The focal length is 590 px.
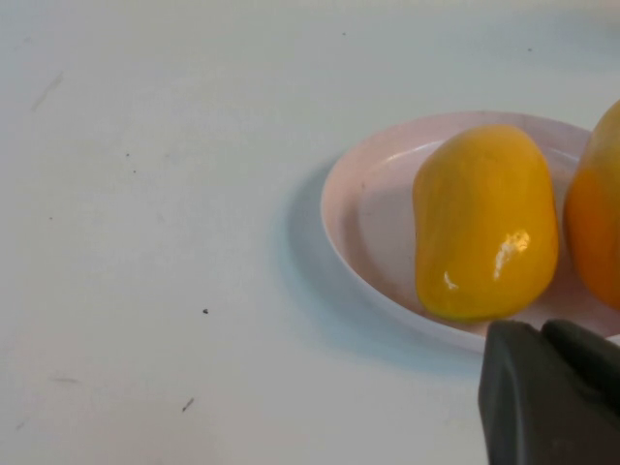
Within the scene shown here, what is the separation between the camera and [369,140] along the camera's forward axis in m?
0.363

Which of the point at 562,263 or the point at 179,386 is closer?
the point at 179,386

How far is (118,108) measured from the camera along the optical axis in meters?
0.445

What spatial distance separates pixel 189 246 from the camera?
1.066 ft

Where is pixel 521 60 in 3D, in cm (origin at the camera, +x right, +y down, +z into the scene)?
(17.2, -14.9, 47.5)

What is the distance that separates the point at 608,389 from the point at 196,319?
0.223 metres

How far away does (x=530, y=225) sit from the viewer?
0.811ft

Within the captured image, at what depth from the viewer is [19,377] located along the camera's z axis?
264 mm

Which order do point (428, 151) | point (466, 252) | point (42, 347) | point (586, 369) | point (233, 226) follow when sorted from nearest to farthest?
point (586, 369) → point (466, 252) → point (42, 347) → point (233, 226) → point (428, 151)

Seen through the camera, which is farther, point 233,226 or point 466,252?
point 233,226

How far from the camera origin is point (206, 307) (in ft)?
0.952

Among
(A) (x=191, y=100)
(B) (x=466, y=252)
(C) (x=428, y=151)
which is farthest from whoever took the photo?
(A) (x=191, y=100)

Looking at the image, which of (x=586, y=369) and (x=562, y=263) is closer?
(x=586, y=369)

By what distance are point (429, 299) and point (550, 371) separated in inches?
6.26

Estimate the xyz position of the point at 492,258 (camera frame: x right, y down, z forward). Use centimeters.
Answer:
(7.5, 0.5, 23.9)

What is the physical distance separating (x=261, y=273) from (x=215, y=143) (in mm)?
134

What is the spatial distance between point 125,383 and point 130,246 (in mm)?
92

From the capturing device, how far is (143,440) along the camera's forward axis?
239 millimetres

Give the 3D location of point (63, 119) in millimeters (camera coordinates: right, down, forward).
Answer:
(-179, -93, 436)

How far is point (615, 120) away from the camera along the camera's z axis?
27.9 centimetres

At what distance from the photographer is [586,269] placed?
26.2 centimetres

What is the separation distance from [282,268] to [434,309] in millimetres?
91

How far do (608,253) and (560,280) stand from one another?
0.131 ft
